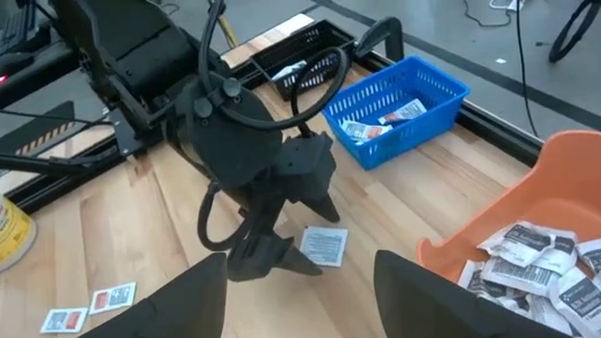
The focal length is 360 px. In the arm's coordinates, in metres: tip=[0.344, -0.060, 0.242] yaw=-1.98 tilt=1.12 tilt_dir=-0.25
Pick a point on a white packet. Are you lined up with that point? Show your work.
White packet: at (523, 240)
Spot straight below the gripper: below the picture
Offset right in the picture ≈ 0.157 m
Offset up in the picture ≈ 0.137 m
Picture right, in the arm's axes = (cos(yaw), sin(yaw)) = (cos(-1.98), sin(-1.98)) = (-0.398, -0.917)
Picture up, in the arm's axes = (-sin(yaw), cos(yaw)) = (0.917, -0.398)
Move = offset right × picture right + offset up × picture up = 0.157 × (-0.398, -0.917) + 0.137 × (0.917, -0.398) = (0.063, -0.198) m
New position = tip + move = (0.344, -0.060) + (0.063, -0.198) = (0.407, -0.258) m
Distance to move = √(0.063² + (-0.198)²) = 0.208 m
Lined up (within 0.02 m)? 0.208 ≥ 0.02, so no
